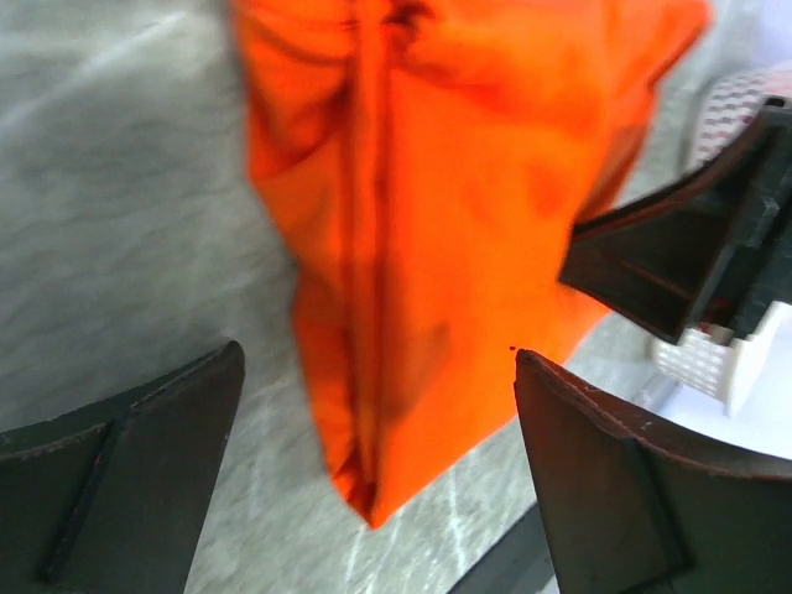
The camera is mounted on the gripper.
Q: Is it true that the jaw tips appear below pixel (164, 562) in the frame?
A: no
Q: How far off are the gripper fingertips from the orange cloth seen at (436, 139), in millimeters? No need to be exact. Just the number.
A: 67
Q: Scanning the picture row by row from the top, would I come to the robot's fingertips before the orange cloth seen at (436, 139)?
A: no
